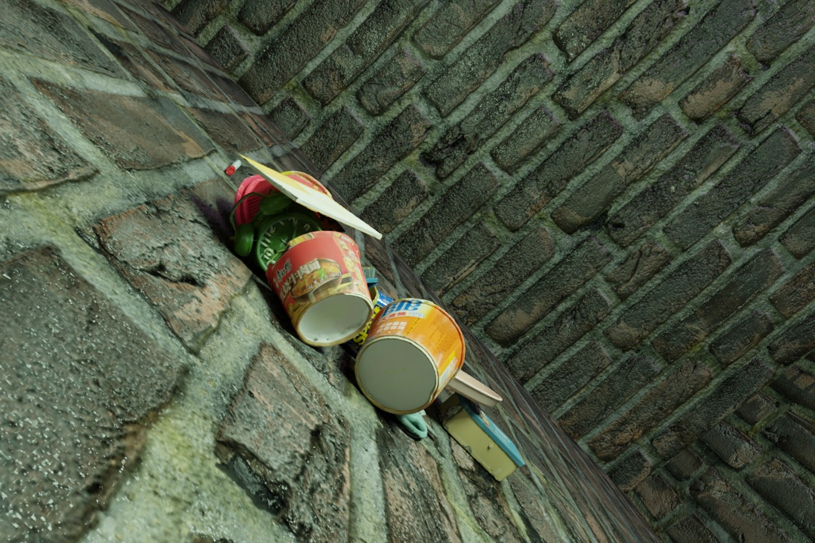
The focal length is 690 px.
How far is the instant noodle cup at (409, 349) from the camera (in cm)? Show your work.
Edge pixels: (444, 310), (370, 402)
Physical span ≈ 16.8 cm
Span in the image = √((444 − 370)² + (402 − 310)²) = 118 px
Depth = focal length × physical span ÷ span in the image = 690 × 16.8 ÷ 118 = 98.2 cm
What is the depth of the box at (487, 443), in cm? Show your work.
Edge pixels: (445, 400), (514, 471)
Physical span ≈ 18.1 cm
Span in the image = √((514 − 445)² + (471 − 400)²) = 99 px
Depth = focal length × physical span ÷ span in the image = 690 × 18.1 ÷ 99 = 126.2 cm
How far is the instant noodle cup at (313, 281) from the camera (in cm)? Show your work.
Edge pixels: (294, 237), (351, 339)
Physical span ≈ 16.0 cm
Span in the image = √((351 − 294)² + (339 − 237)²) = 117 px
Depth = focal length × physical span ÷ span in the image = 690 × 16.0 ÷ 117 = 94.4 cm
